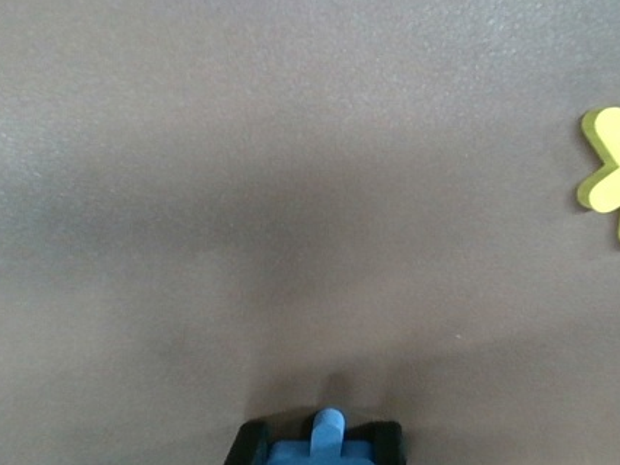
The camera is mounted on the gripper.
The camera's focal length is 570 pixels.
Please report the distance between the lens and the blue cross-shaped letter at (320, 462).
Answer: Looks like 0.148 m.
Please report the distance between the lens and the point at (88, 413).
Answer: Looks like 0.159 m.
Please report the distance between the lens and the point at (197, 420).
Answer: Looks like 0.157 m.
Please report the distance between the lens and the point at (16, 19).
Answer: Looks like 0.137 m.
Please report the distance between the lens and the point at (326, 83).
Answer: Looks like 0.134 m.
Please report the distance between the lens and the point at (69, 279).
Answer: Looks like 0.150 m.
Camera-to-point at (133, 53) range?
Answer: Roughly 0.136 m.
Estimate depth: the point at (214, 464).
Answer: The depth is 0.159 m.
